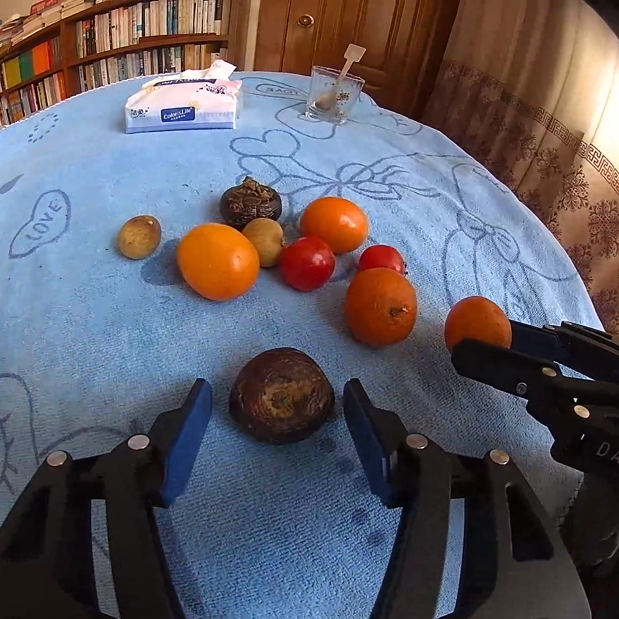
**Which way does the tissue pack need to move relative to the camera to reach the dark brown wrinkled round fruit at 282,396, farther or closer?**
closer

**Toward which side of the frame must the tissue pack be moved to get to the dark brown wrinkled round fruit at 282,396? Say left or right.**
right

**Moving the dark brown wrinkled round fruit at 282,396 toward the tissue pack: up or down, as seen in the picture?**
up

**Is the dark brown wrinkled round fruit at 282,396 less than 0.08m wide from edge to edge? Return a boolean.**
true

